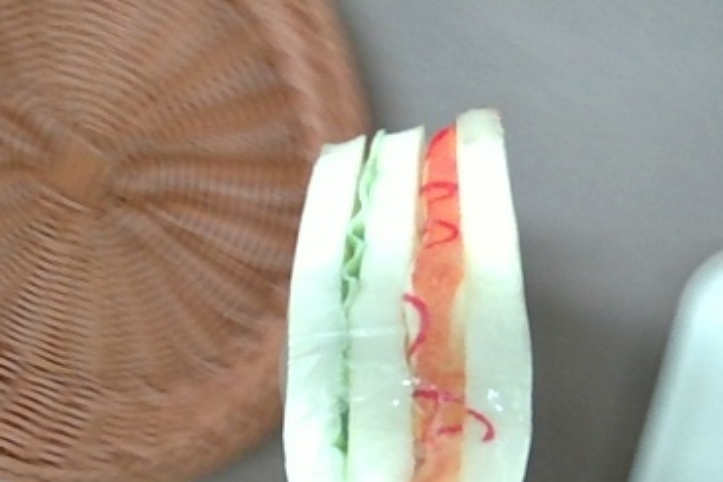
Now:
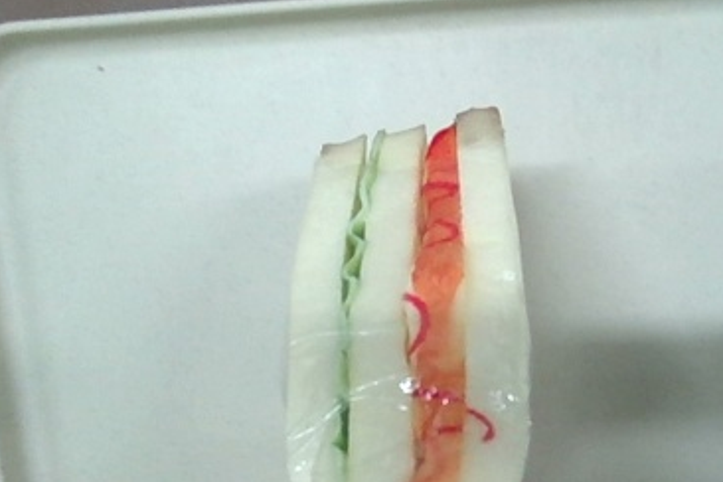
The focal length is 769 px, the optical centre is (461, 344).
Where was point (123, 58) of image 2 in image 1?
out of view
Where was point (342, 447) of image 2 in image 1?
moved
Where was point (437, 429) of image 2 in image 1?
moved
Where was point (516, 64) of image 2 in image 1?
out of view
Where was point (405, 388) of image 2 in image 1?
moved
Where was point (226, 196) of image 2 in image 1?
out of view
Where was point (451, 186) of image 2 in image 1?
moved
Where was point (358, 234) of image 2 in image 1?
moved
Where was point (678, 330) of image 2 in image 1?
out of view
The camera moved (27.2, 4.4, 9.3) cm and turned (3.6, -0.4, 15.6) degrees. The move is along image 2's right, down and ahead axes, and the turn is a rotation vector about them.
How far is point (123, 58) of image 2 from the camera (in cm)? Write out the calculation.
In image 1: out of view, so can't triangulate
Estimated depth ≈ 24.8 cm
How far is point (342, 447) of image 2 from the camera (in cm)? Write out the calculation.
In image 1: it moved, so can't triangulate
Estimated depth ≈ 13.7 cm
